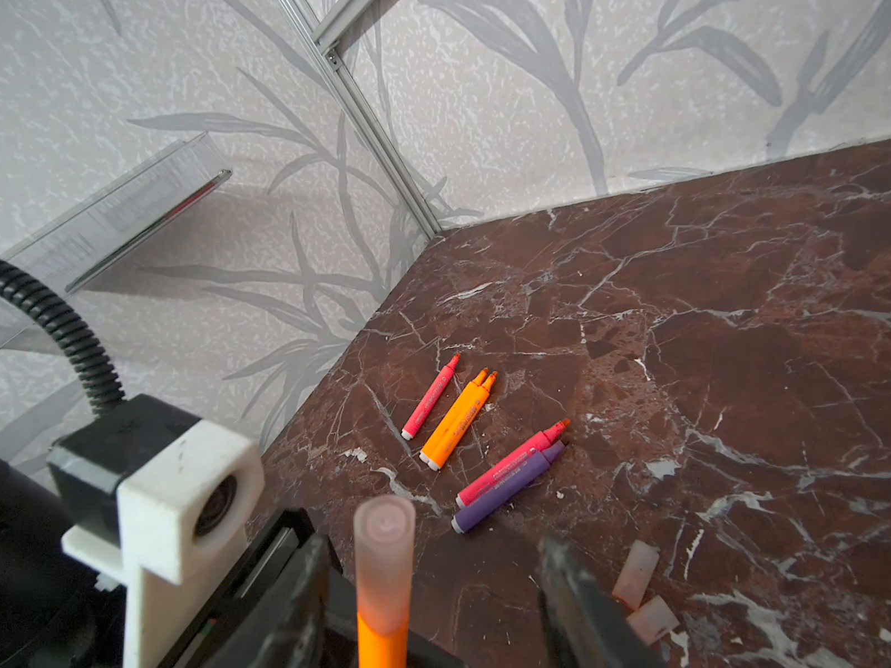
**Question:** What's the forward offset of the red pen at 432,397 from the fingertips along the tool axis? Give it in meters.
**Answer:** About 0.320 m along the axis.

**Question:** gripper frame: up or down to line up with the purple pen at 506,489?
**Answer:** It's down.

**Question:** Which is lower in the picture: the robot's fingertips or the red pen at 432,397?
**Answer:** The robot's fingertips are lower in the picture.

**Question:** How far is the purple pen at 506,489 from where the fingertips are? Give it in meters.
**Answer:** About 0.251 m.

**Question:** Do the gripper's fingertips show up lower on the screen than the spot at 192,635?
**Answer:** No.

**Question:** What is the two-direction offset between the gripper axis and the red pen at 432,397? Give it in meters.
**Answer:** Move 0.009 m right and 0.182 m down.

